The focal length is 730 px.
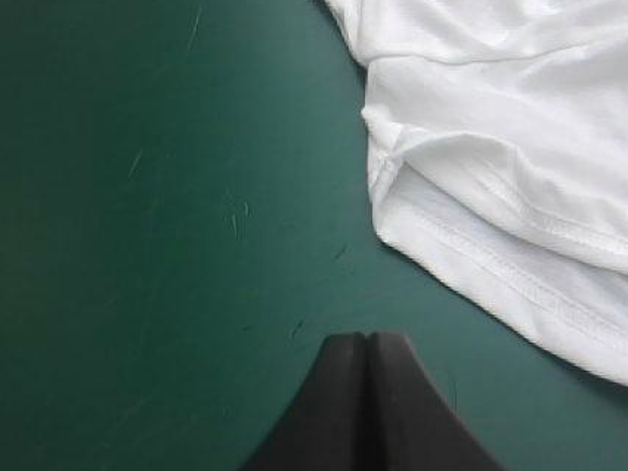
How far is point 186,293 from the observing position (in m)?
0.285

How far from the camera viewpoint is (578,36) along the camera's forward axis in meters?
0.280

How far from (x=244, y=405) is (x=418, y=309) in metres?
0.070

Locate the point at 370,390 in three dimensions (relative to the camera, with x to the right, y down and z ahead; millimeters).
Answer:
(8, 21, 100)

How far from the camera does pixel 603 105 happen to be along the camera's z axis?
0.265 metres

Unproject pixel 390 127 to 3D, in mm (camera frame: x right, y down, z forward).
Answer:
(30, -42, 284)

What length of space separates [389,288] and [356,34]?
0.117 metres

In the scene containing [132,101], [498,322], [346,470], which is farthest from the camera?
[132,101]

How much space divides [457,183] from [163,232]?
11.9cm

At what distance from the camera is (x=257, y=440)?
0.254m

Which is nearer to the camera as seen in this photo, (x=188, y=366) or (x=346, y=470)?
(x=346, y=470)

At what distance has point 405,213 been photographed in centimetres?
27.5

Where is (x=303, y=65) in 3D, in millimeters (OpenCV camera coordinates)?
(-5, -75, 320)

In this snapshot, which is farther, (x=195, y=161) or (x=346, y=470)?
(x=195, y=161)

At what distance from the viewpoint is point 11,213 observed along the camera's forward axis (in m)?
0.318

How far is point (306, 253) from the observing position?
11.06 inches

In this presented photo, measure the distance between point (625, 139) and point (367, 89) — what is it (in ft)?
0.338

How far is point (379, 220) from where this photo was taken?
0.276 meters

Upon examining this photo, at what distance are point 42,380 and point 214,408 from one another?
69 millimetres

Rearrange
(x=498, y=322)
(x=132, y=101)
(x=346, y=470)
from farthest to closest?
(x=132, y=101)
(x=498, y=322)
(x=346, y=470)

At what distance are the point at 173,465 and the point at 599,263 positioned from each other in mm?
160

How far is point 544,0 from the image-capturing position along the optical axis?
0.305 m

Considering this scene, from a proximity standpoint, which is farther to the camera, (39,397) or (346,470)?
(39,397)
